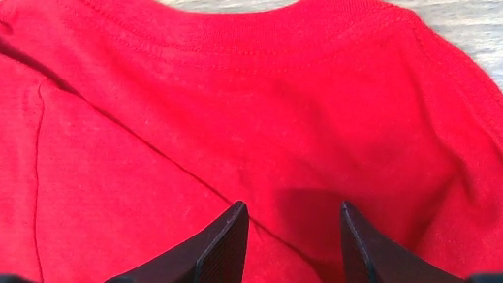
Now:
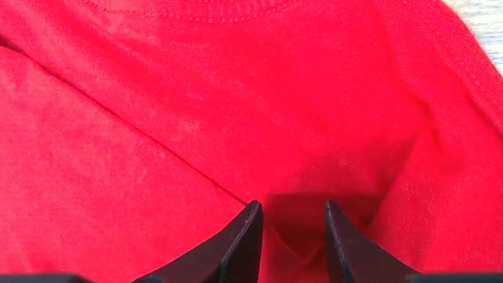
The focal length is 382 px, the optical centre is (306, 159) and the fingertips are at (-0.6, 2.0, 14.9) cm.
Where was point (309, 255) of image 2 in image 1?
out of view
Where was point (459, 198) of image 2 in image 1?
[491, 247]
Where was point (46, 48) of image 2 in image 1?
[101, 93]
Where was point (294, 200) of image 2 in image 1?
[331, 241]
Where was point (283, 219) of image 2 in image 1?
[321, 260]
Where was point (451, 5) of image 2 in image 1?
[484, 67]
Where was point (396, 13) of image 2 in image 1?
[431, 73]
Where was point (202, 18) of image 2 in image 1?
[247, 69]
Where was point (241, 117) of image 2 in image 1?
[282, 161]
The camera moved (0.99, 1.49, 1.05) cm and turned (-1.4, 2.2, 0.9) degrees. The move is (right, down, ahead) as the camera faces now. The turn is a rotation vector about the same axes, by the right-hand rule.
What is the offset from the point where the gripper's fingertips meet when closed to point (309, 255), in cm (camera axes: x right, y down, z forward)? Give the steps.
In image 1: out of view, so can't triangulate
Depth by eye ~ 15.4 cm
Right of the camera = (x - centre x) * depth / focal length = (309 - 306) * 15.4 / 382 = 0.1 cm
Down from the camera = (y - centre y) * depth / focal length = (255 - 159) * 15.4 / 382 = 3.9 cm
From the fingertips = (right, down, depth) - fingertips = (0.1, 3.9, 15.4) - (-0.6, 2.0, 14.9) = (0.7, 1.9, 0.5) cm
Would the fingertips close on that exact spot? maybe
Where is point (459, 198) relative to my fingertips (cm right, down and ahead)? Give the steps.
In image 1: (491, 247)
Lens distortion: small
Corrected for the turn = (491, 247) rotated by (1.4, -2.2, -0.9) degrees = (474, 233)
Parallax in y = 233 - 198 = 35 px
Pixels from centre = 233 - 159 = 74 px
Depth = (focal length * move down - pixels from centre * move ahead) / parallax = (382 * 1.49 - 74 * 1.05) / 35 = (569.18 - 77.7) / 35 = 491.48 / 35 = 14.0 cm
Right of the camera = (x - centre x) * depth / focal length = (459 - 306) * 14.0 / 382 = 5.6 cm
Down from the camera = (y - centre y) * depth / focal length = (198 - 159) * 14.0 / 382 = 1.4 cm
From the fingertips = (right, down, depth) - fingertips = (5.6, 1.4, 14.0) - (-0.6, 2.0, 14.9) = (6.2, -0.6, -0.9) cm
Would the fingertips close on that exact spot? no
